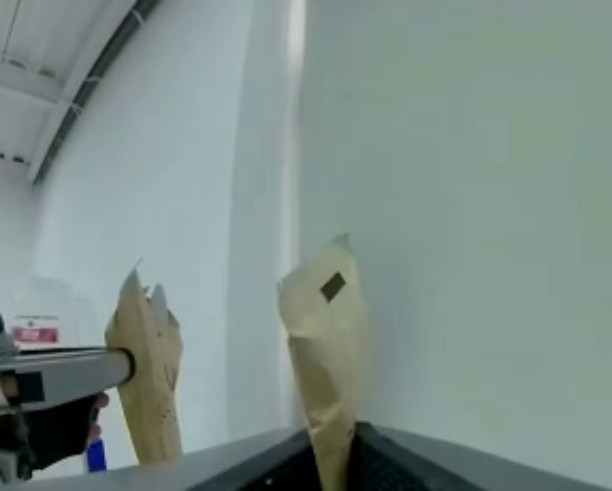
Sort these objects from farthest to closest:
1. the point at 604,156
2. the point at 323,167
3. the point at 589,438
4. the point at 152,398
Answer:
the point at 323,167, the point at 604,156, the point at 589,438, the point at 152,398

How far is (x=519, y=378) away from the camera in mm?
375

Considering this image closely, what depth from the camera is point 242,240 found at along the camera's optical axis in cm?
61.4

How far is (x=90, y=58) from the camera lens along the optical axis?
1.659 meters

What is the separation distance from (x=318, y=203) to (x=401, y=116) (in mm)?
243

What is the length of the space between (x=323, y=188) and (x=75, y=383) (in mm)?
571

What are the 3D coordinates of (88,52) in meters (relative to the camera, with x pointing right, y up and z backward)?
(-1.308, 1.149, -1.606)

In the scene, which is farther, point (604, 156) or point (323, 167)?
point (323, 167)

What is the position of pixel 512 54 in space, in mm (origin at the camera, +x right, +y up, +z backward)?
(355, 344, -457)

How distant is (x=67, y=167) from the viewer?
77.90 inches

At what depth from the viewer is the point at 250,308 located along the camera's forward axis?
606mm

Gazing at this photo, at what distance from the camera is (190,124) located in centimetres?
77.9

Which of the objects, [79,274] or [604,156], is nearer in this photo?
[604,156]

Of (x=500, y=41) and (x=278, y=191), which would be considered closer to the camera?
(x=500, y=41)

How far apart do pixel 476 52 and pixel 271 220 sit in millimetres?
526

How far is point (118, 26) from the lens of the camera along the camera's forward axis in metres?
1.508

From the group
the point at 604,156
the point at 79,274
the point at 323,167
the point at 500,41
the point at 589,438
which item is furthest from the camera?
the point at 79,274

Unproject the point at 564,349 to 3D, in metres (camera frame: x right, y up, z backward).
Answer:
(0.349, -0.139, -0.345)

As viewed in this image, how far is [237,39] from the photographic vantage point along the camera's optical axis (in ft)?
2.379

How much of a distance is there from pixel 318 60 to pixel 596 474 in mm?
994

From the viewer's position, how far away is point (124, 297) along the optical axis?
21.7cm

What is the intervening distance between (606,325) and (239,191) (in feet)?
2.115

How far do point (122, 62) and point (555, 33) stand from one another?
1905 millimetres
